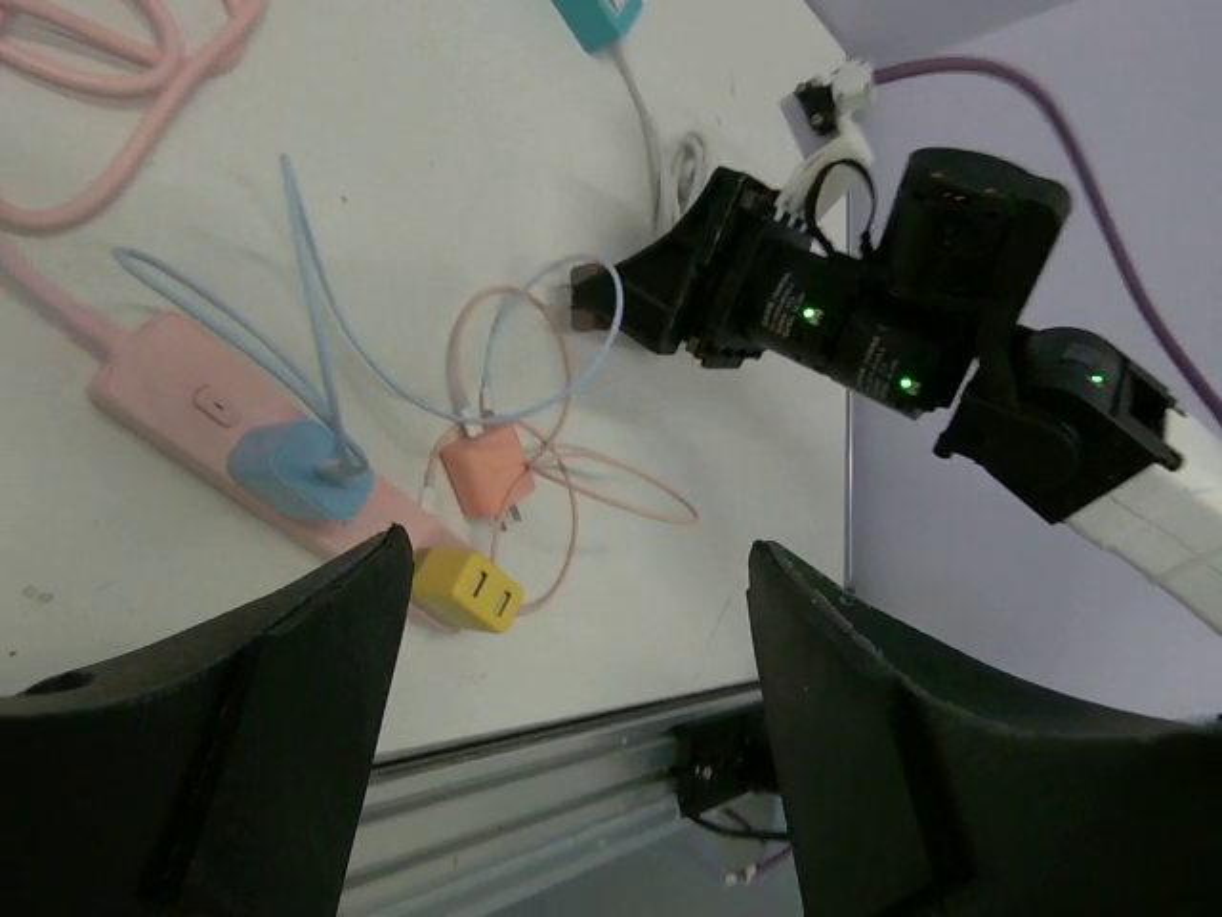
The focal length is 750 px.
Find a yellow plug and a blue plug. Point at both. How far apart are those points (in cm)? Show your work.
Yellow plug: pixel (461, 587), depth ~ 33.7 cm
Blue plug: pixel (277, 459), depth ~ 28.0 cm
Difference across the image ~ 8.2 cm
Depth difference = 33.7 - 28.0 = 5.7 cm
Distance = sqrt(difference across the image**2 + depth difference**2) = sqrt(8.2**2 + 5.7**2) = 10.0 cm
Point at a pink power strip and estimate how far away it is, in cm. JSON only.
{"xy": [172, 383], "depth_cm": 29.1}
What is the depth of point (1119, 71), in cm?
74.6
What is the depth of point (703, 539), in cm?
60.7
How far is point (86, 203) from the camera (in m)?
0.289
